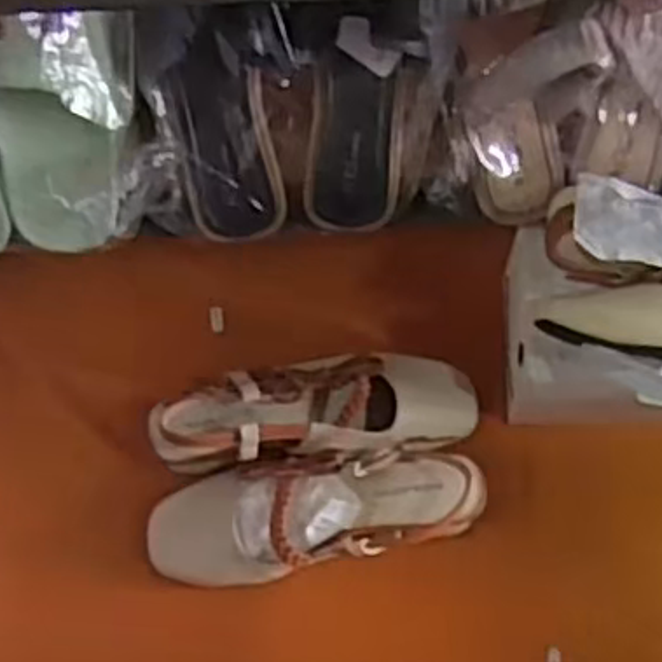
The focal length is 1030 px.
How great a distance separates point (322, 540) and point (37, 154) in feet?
1.022

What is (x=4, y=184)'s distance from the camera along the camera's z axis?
2.206 feet

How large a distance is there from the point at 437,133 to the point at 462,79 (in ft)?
0.130

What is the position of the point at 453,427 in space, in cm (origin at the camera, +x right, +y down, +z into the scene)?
(9.0, 7.0, 74.7)

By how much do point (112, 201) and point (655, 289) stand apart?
1.157 ft

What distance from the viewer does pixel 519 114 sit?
683 mm

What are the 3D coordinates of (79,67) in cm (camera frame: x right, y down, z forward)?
(-14.5, -15.2, 60.0)

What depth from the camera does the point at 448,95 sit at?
67.1 centimetres

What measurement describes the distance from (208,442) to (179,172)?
0.613ft

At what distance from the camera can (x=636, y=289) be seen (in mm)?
646

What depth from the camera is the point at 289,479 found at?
0.711 m

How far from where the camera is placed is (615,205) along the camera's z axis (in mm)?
628

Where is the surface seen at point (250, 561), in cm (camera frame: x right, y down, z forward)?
(-5.5, 15.7, 69.4)

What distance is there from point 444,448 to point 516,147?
0.702 feet

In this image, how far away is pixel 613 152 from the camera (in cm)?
69.0

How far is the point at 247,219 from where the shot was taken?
707 mm

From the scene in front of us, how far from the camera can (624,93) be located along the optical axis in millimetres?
665

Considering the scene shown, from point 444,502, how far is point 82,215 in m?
0.311
